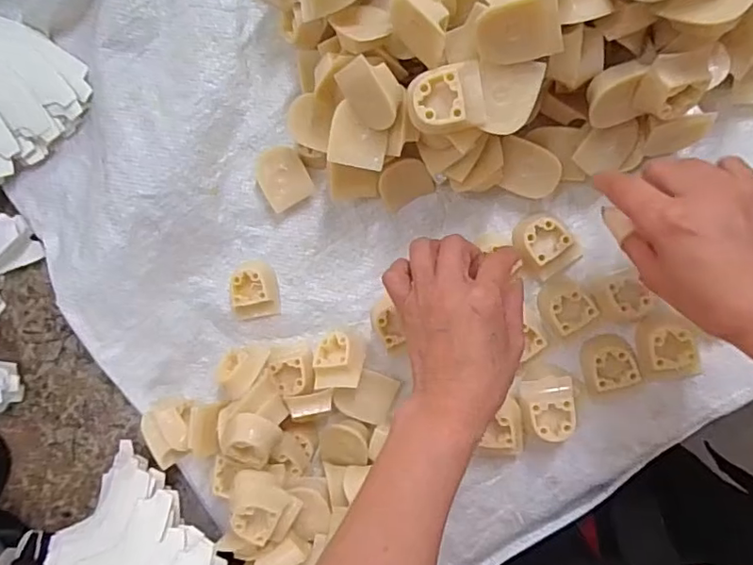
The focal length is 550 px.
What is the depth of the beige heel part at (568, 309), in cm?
40.7
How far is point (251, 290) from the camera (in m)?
0.44
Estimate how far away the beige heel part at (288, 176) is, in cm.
44.2
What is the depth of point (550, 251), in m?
0.40
